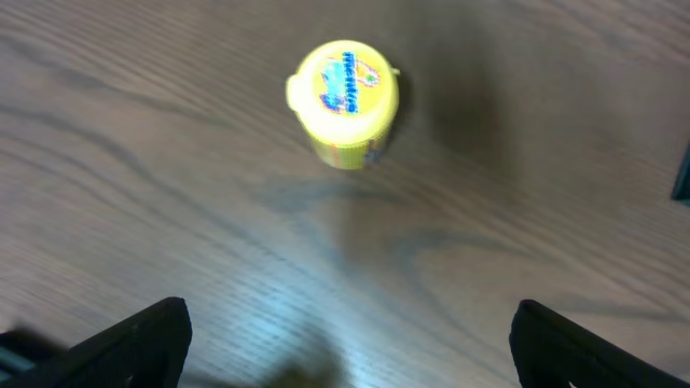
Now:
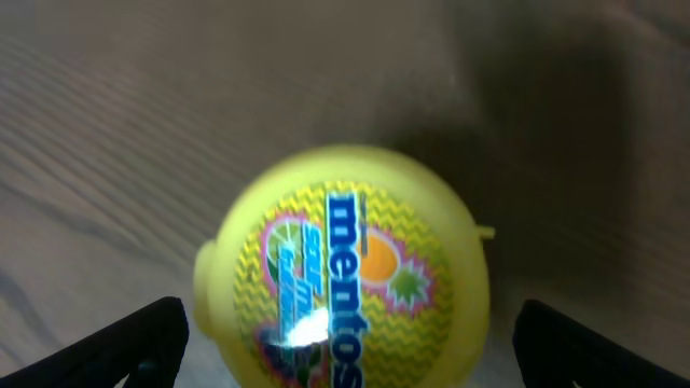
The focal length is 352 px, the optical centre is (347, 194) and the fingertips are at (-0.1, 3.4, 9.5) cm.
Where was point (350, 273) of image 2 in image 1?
[351, 75]
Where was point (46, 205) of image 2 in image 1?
[139, 96]
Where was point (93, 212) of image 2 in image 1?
[174, 98]
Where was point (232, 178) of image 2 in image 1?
[267, 73]
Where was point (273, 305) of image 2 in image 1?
[325, 86]
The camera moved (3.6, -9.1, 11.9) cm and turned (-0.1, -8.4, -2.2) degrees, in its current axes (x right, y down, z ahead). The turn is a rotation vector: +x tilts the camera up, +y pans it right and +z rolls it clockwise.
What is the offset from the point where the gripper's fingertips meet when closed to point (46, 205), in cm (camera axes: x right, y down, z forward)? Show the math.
In image 1: (139, 96)
Lens distortion: small
Corrected for the turn = (139, 96) rotated by (0.1, 8.4, 2.2) degrees = (207, 96)
Shift in x = 207 - 46 = 161 px
Pixels from centre = 207 - 347 = -140 px
Depth = (focal length * move right - pixels from centre * move ahead) / shift = (352 * 3.6 - (-140) * 11.9) / 161 = (1267.2 - (-1666)) / 161 = 2933.2 / 161 = 18.2 cm
Right of the camera ≈ -15.8 cm
Down from the camera ≈ 0.6 cm
From the fingertips = (right, down, depth) - fingertips = (-15.8, 0.6, 18.2) - (-0.1, 3.4, 9.5) = (-15.7, -2.8, 8.7) cm
Between the fingers? no
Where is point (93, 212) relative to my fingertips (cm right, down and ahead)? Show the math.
In image 1: (174, 98)
Lens distortion: small
Corrected for the turn = (174, 98) rotated by (0.1, 8.4, 2.2) degrees = (238, 98)
Shift in x = 238 - 93 = 145 px
Pixels from centre = 238 - 347 = -109 px
Depth = (focal length * move right - pixels from centre * move ahead) / shift = (352 * 3.6 - (-109) * 11.9) / 145 = (1267.2 - (-1297.1)) / 145 = 2564.3 / 145 = 17.7 cm
Right of the camera ≈ -13.0 cm
Down from the camera ≈ 0.9 cm
From the fingertips = (right, down, depth) - fingertips = (-13.0, 0.9, 17.7) - (-0.1, 3.4, 9.5) = (-12.9, -2.5, 8.2) cm
Between the fingers? no
